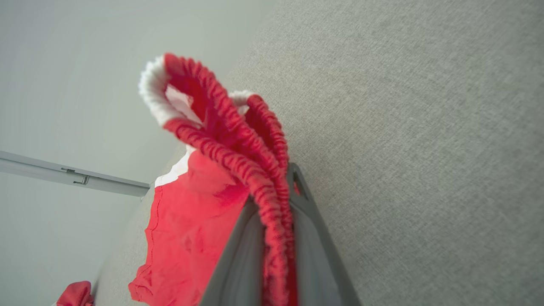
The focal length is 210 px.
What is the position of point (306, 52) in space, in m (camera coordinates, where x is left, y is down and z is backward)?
(-0.034, -0.099, -0.209)

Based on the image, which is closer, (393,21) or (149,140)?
(393,21)

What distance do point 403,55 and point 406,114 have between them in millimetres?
46

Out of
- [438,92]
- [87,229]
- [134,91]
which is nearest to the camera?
[438,92]

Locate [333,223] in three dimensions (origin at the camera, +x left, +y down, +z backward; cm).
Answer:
(-4.1, 4.8, -13.9)

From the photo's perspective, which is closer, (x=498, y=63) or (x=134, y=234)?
(x=498, y=63)

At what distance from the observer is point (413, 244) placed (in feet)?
0.365

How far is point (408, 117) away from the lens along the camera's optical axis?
130 mm

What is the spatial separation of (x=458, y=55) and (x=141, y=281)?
1.137 feet

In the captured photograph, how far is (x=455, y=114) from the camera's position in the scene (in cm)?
11.5

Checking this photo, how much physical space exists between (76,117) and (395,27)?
709 mm

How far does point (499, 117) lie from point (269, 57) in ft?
0.706

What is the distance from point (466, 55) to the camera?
0.392 feet

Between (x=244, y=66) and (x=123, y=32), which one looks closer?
(x=244, y=66)

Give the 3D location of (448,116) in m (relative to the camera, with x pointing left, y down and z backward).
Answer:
(-0.100, -0.020, -0.117)

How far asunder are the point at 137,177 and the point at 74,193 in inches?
7.32

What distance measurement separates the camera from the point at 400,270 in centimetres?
11.1

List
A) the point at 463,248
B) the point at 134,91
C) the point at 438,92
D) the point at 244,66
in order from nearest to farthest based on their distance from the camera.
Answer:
the point at 463,248 → the point at 438,92 → the point at 244,66 → the point at 134,91

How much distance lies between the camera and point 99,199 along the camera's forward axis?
70.0cm

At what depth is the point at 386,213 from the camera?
12.3 centimetres

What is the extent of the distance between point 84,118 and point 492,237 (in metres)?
0.756

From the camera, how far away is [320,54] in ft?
0.643

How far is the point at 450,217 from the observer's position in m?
0.105
